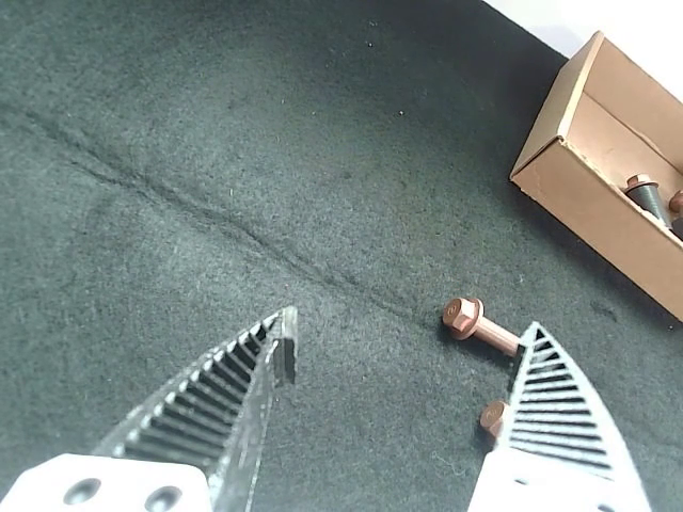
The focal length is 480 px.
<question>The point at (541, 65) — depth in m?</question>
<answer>0.422 m</answer>
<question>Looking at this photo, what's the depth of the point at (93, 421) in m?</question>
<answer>0.175 m</answer>
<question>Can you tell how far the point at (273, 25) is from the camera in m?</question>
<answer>0.301 m</answer>
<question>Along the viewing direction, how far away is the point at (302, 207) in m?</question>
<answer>0.253 m</answer>
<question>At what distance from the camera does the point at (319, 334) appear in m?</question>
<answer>0.227 m</answer>
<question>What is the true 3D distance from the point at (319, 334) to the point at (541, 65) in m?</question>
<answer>0.336 m</answer>
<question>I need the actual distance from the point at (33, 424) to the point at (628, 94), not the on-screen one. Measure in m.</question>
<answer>0.464 m</answer>
